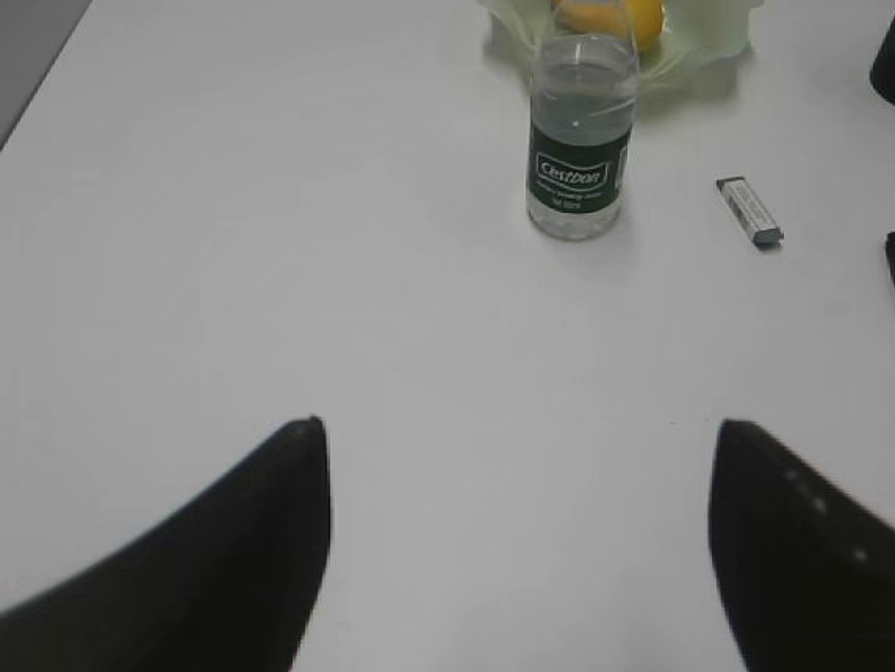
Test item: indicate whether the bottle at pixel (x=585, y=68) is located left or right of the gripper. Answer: Hmm, right.
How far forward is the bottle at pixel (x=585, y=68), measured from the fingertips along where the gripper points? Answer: That'd be 30.8 cm.
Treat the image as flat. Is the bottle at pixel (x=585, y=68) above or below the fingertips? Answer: The bottle at pixel (x=585, y=68) appears above the fingertips in the image.
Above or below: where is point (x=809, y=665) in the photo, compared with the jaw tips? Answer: In the photo, point (x=809, y=665) is below the jaw tips.
